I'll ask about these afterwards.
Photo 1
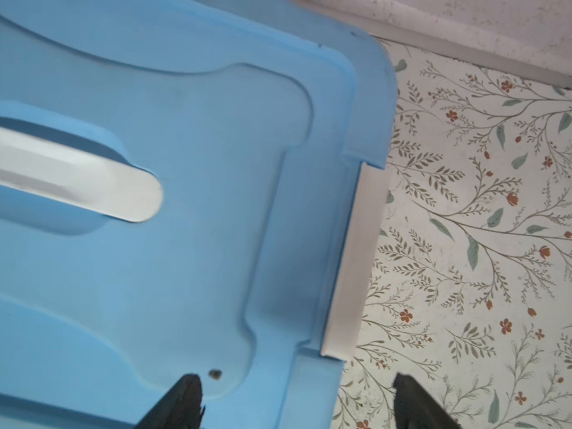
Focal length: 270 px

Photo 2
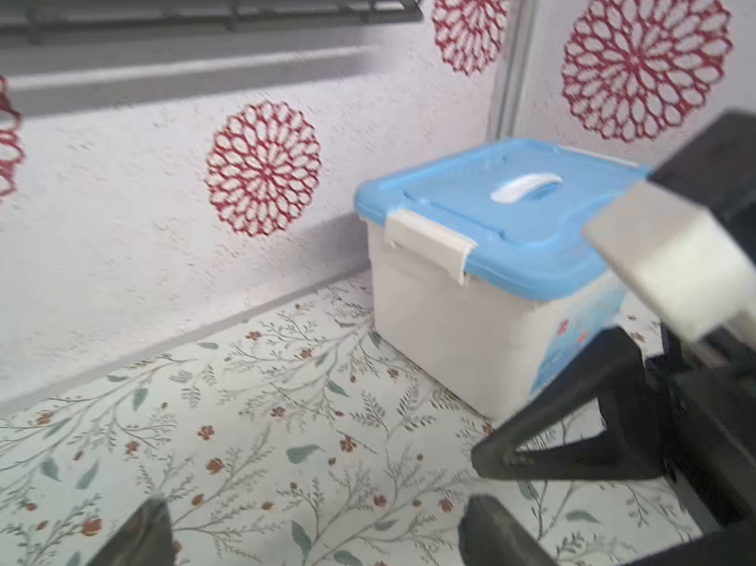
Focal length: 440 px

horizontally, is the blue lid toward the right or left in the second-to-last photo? Left
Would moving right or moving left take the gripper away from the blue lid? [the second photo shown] Left
